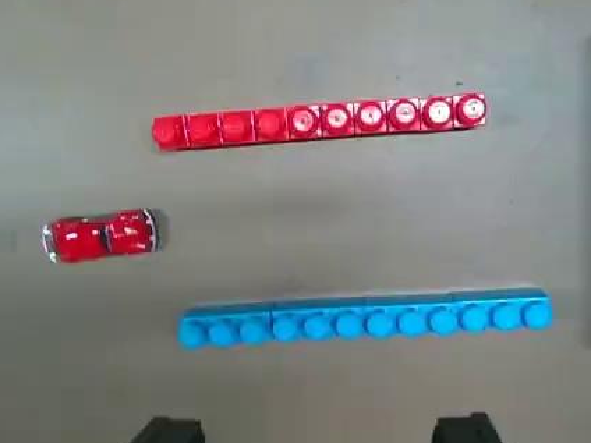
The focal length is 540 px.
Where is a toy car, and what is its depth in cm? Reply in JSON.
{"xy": [70, 238], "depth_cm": 53.3}
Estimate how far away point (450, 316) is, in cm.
53.4
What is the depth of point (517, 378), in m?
0.600
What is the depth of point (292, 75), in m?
0.535
